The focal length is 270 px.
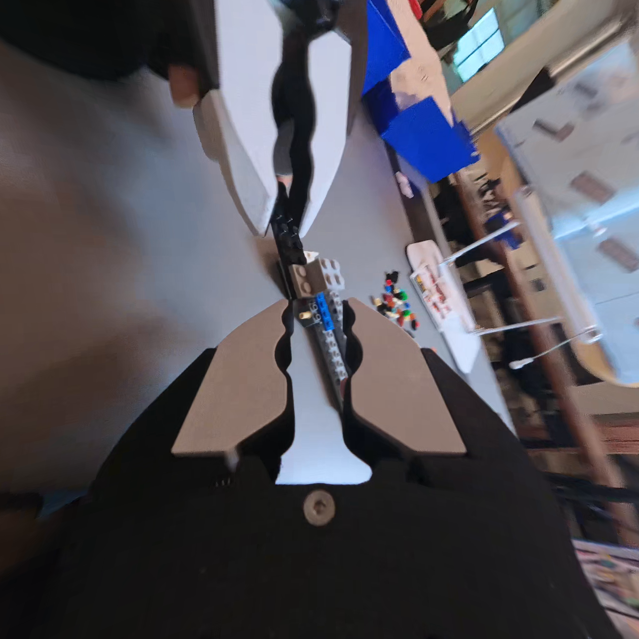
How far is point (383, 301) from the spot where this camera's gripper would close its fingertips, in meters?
0.193

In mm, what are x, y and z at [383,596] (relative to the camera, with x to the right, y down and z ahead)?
(10, 41, 40)

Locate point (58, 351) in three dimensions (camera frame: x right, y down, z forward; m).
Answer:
(-0.108, 0.013, 0.111)

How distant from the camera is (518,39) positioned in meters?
3.549

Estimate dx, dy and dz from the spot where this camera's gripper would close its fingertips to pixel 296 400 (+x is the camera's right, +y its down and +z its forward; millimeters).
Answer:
(-16, 65, 42)

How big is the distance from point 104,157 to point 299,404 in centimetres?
18.6

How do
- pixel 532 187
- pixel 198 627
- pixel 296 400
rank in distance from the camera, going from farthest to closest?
1. pixel 532 187
2. pixel 296 400
3. pixel 198 627

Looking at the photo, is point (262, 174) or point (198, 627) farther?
point (262, 174)

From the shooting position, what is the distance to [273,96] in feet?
0.457

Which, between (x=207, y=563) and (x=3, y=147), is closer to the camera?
(x=207, y=563)

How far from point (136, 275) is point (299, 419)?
0.130 m

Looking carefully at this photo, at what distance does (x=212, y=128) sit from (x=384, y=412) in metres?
0.124

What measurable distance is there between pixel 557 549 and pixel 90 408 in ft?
0.501

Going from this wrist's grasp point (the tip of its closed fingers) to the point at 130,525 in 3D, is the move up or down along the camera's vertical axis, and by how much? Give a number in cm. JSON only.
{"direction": "down", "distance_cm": 4.7}

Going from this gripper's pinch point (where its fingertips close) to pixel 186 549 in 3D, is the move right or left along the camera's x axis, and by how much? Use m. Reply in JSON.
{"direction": "left", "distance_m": 0.022}

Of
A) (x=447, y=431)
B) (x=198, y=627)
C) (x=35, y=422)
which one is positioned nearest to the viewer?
(x=198, y=627)

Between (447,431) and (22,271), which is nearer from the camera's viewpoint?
(447,431)

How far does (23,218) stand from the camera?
116 mm

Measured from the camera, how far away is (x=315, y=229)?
26.8cm

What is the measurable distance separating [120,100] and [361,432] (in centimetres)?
23.3

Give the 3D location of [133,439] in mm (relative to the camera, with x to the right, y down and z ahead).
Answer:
(-45, 29, 65)

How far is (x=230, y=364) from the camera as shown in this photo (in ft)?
0.287

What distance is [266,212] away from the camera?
0.407ft

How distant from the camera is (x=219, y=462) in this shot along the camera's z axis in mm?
62

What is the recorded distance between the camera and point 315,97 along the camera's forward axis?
12.3 cm

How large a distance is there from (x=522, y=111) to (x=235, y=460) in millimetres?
509

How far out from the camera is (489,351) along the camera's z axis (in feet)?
10.921
